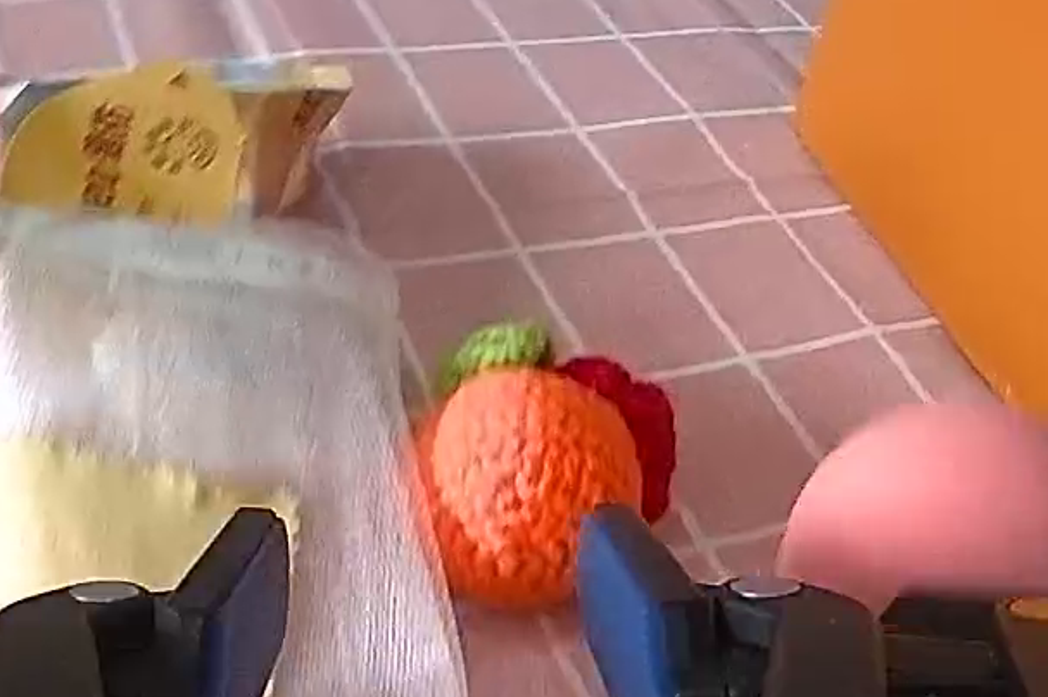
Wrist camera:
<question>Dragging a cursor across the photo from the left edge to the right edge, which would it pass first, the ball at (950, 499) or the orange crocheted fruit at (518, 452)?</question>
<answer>the orange crocheted fruit</answer>
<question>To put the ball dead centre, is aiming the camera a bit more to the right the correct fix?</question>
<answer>yes</answer>
